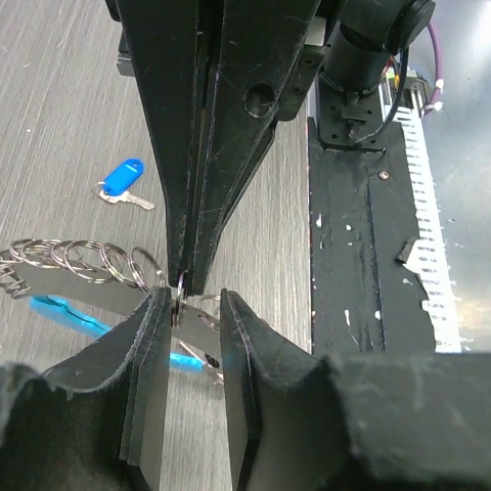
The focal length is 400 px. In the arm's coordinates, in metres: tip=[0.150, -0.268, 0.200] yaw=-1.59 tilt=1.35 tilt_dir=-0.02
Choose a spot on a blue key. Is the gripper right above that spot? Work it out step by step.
Blue key: pixel (124, 176)
Spot straight below the gripper: (191, 377)
Error right in the image ≈ -0.067 m
Error up in the image ≈ 0.184 m
Image right, in the arm's axes = (cos(yaw), sin(yaw)) = (cos(-1.59), sin(-1.59)) = (-0.019, -1.000)
Image up, in the arm's axes = (-sin(yaw), cos(yaw)) = (1.000, -0.019)
Move = error right × image right + error up × image up = -0.067 × (-0.019, -1.000) + 0.184 × (1.000, -0.019) = (0.185, 0.064) m
New position = tip + move = (0.150, -0.268) + (0.185, 0.064) = (0.335, -0.204) m
Length of the move = √(0.185² + 0.064²) = 0.196 m
Lined up (within 0.02 m)? 0.196 ≥ 0.02, so no
